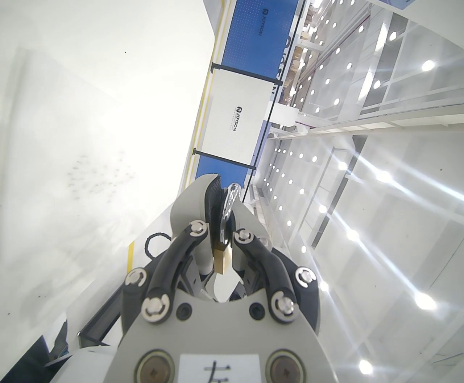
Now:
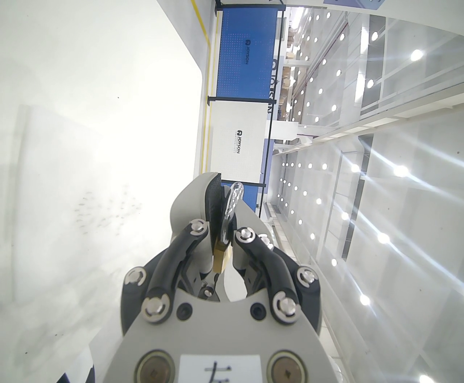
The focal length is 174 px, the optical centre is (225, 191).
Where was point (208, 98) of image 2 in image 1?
[213, 65]
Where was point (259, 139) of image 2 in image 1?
[257, 120]
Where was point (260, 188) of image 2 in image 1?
[250, 169]
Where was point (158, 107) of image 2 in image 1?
[165, 70]
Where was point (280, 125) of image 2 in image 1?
[280, 108]
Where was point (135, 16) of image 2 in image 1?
out of view
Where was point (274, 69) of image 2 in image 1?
[286, 47]
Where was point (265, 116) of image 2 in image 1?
[268, 96]
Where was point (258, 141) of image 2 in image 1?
[256, 121]
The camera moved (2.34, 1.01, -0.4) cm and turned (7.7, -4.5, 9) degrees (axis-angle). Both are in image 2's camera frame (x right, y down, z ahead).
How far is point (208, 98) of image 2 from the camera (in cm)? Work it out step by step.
In image 1: (213, 65)
Lens distortion: small
Without the rotation = (213, 65) rotated by (-7.7, 4.5, -9) degrees = (211, 100)
Parallax in x = 211 - 208 = 3 px, too small to triangulate
Depth by eye ≈ 305.2 cm
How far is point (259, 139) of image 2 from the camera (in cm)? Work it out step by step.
In image 1: (257, 120)
Lens distortion: small
Without the rotation = (257, 120) rotated by (-7.7, 4.5, -9) degrees = (260, 140)
Parallax in x = 260 - 259 = 1 px, too small to triangulate
Depth by eye ≈ 305.7 cm
